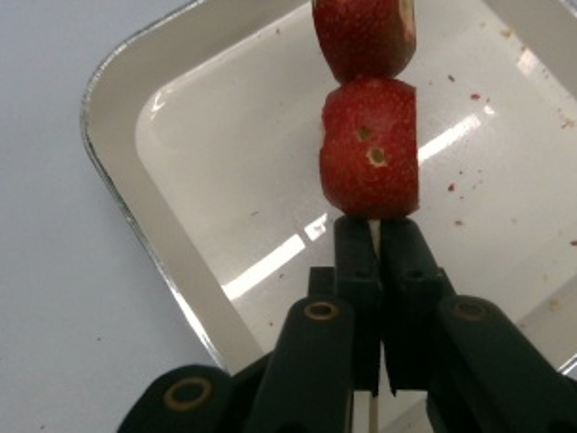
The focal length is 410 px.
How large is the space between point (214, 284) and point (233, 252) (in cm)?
1.1

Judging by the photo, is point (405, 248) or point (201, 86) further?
point (201, 86)

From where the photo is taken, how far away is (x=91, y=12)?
0.519 feet

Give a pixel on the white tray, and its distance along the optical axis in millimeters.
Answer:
(150,250), 113 millimeters

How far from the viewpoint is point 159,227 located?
0.12m

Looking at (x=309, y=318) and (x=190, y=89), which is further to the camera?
(x=190, y=89)

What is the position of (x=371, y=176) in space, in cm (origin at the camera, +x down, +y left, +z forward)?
(-0.8, -1.7, 8.1)

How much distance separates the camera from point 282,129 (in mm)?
138

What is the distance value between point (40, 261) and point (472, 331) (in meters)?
0.13

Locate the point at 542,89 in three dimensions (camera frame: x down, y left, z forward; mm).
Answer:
(-44, -88, 134)

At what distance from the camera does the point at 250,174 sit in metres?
0.14

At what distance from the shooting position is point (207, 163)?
13.7 cm

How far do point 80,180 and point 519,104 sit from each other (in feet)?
0.49

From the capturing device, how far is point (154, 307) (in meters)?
0.13

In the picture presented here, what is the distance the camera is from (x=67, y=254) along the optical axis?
0.445 feet

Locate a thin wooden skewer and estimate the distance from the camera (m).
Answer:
(373,229), 0.090 m

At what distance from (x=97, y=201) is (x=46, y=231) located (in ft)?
0.06

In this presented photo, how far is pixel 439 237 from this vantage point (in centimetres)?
12.4

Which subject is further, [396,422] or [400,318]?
[396,422]
